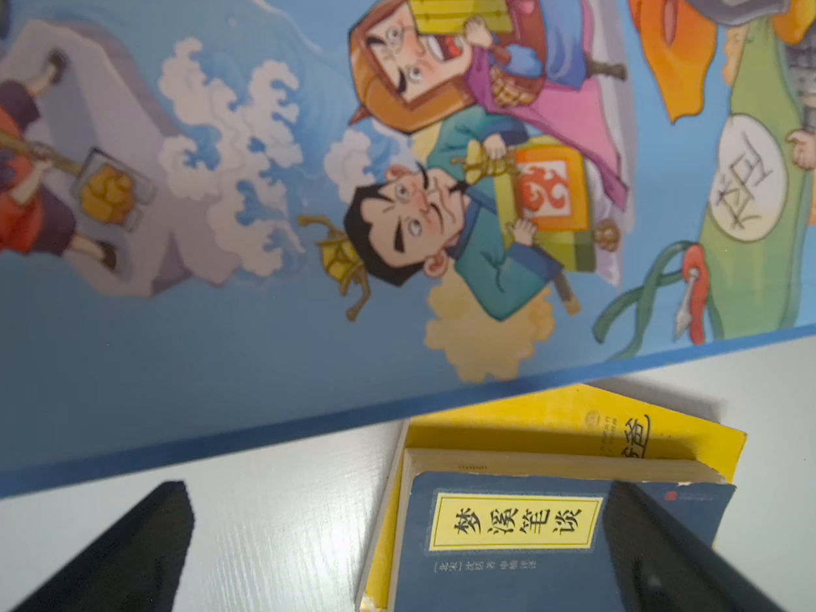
If you were aiming the camera, would you swing it left or right to put the yellow book at column 571, row 421 dead centre?
(a) left
(b) right
b

With scissors working up from the picture's bottom, which of the yellow book at column 571, row 421 or the navy book at column 502, row 584 do they reach first?
(a) the navy book
(b) the yellow book
a

